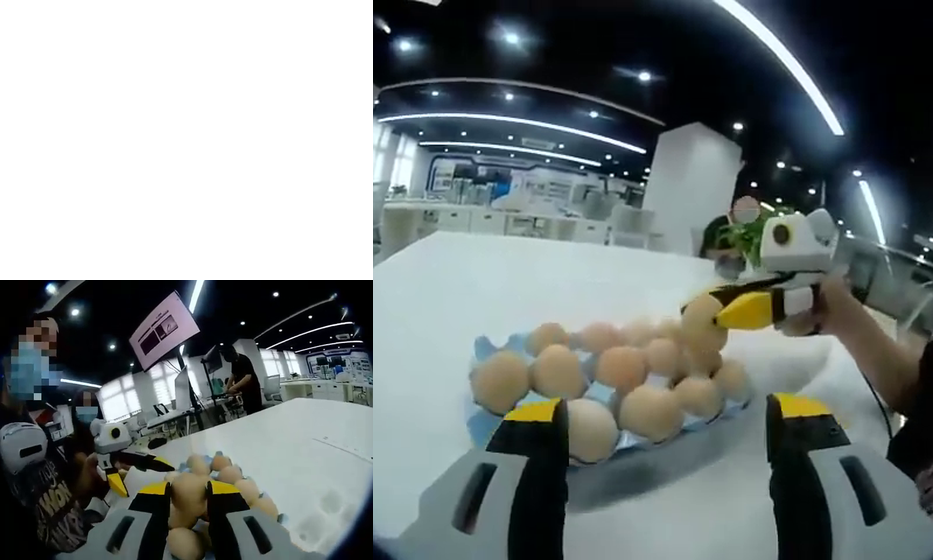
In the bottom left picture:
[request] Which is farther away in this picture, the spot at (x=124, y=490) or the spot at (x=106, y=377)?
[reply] spot at (x=106, y=377)
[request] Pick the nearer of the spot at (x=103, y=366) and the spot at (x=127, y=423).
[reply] spot at (x=103, y=366)
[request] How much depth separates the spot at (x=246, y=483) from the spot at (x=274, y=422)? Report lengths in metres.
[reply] 0.29
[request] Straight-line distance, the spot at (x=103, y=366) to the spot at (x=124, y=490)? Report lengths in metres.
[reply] 4.36
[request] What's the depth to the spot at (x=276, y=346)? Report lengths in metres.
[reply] 3.75
